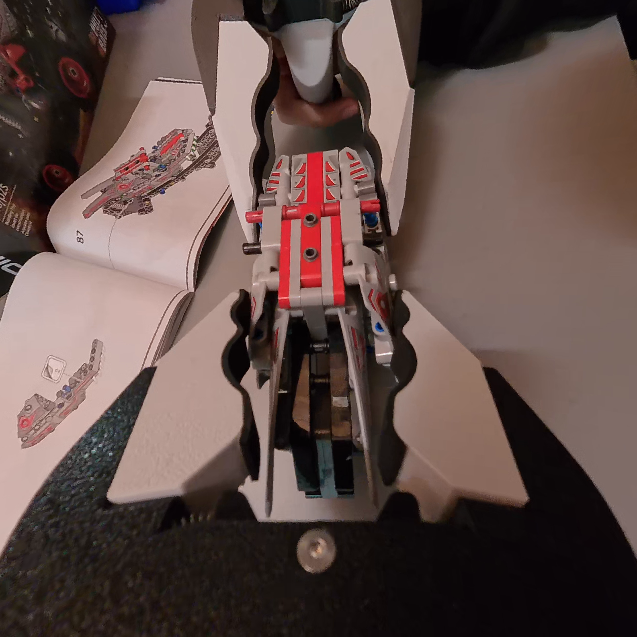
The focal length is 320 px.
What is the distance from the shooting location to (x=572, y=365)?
18.1 centimetres

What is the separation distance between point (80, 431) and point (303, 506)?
0.500ft

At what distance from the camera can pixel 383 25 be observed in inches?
5.90

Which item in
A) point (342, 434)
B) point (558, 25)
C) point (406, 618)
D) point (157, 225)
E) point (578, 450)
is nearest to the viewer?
point (406, 618)

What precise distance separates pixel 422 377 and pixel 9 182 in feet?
0.981

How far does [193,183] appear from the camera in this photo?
259 millimetres

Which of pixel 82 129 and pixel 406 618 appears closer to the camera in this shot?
pixel 406 618

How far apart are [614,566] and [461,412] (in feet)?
0.113

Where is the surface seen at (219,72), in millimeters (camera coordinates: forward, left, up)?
(157, 47, 116)

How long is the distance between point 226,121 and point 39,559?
0.560 feet

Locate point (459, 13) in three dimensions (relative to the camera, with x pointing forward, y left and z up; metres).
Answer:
(0.233, -0.099, 0.212)

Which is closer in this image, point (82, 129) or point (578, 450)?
point (578, 450)

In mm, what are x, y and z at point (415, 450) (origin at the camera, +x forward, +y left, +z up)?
(68, -21, -29)

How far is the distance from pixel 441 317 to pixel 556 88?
199 millimetres

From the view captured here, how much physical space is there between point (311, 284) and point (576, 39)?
0.314m

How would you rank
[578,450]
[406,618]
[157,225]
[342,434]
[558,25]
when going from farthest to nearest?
[558,25], [157,225], [578,450], [342,434], [406,618]

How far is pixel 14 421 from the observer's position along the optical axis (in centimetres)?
21.7

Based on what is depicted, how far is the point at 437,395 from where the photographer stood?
8.3 cm

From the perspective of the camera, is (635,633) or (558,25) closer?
(635,633)

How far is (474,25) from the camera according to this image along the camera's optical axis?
0.240 m

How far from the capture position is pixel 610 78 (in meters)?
0.239

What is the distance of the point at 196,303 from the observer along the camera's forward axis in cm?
22.9

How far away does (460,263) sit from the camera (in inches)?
8.29
